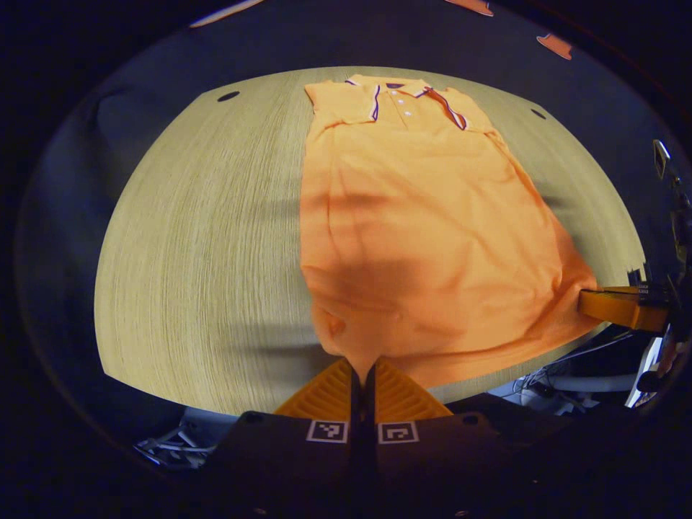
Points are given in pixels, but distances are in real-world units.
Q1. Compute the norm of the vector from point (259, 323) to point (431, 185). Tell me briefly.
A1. The Euclidean distance from point (259, 323) to point (431, 185) measures 22.4 cm.

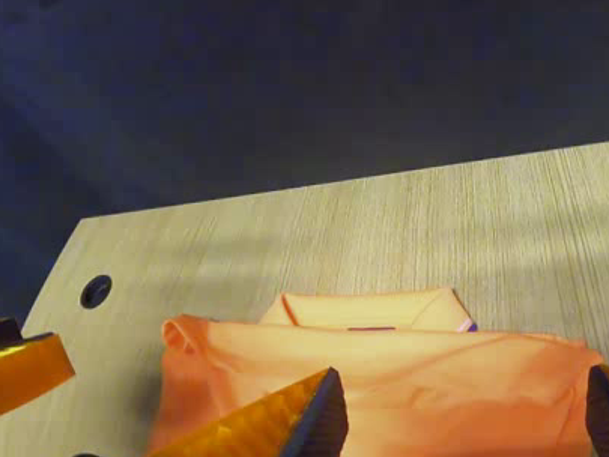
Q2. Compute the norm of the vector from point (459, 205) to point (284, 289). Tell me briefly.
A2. The Euclidean distance from point (459, 205) to point (284, 289) measures 17.6 cm.

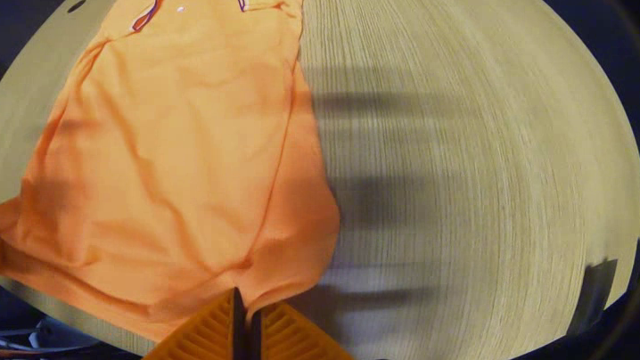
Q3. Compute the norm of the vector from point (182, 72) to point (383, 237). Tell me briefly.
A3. The Euclidean distance from point (182, 72) to point (383, 237) measures 22.1 cm.

